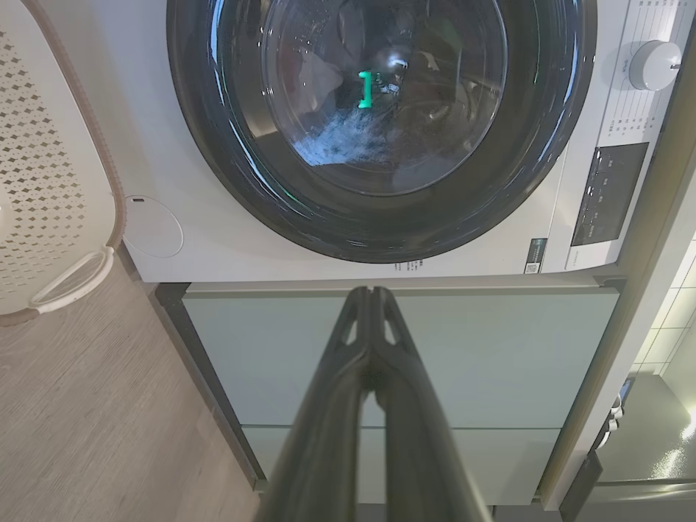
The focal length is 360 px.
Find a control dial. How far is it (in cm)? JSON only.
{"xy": [652, 65], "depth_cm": 42.9}
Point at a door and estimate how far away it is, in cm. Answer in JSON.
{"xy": [383, 229], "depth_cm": 51.6}
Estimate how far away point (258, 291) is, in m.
0.646
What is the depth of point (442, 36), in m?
0.425
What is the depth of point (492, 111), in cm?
45.7
